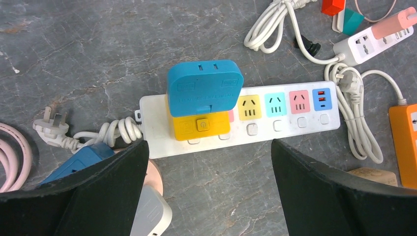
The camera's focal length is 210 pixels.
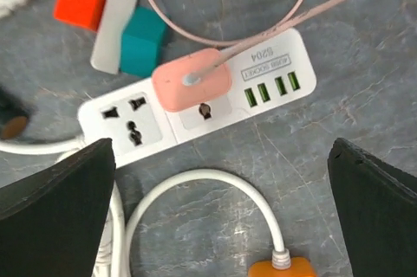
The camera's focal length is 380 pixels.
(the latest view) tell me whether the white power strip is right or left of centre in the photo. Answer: Left.
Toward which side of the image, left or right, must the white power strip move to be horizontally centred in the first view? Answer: Left.
